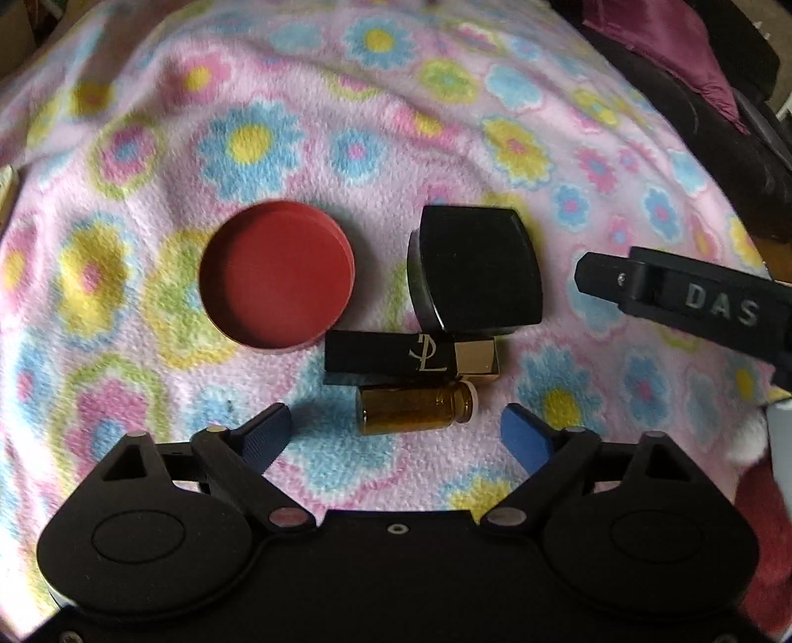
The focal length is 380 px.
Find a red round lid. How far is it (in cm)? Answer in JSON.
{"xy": [277, 277], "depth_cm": 16.8}
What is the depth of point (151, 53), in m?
0.201
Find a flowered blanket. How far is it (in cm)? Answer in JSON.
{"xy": [296, 123], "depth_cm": 19.0}
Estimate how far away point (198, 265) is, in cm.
15.4
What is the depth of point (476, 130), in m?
0.225
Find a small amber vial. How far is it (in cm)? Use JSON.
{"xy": [417, 408], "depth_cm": 15.6}
